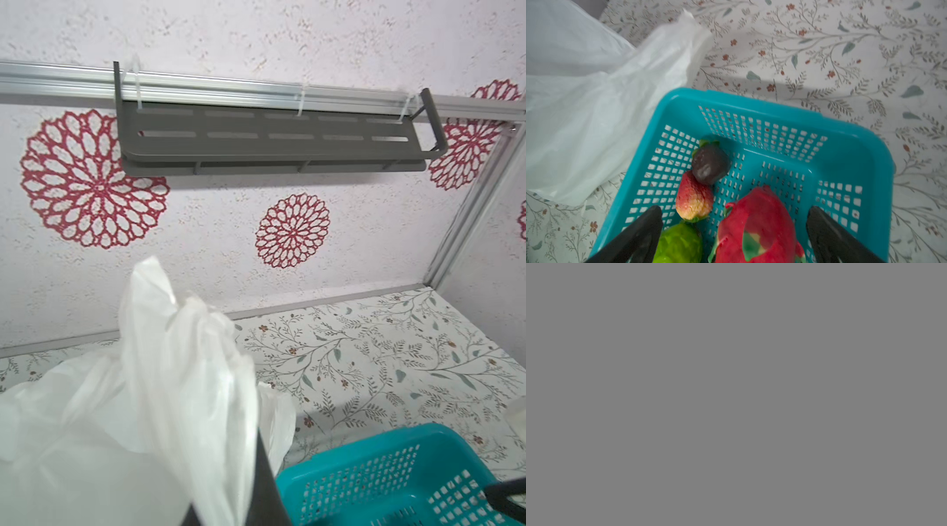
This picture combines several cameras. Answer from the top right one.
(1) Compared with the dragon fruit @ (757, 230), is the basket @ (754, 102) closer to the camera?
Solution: no
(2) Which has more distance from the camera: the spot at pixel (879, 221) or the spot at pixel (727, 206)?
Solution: the spot at pixel (727, 206)
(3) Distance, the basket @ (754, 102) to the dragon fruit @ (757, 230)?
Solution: 12.5 cm
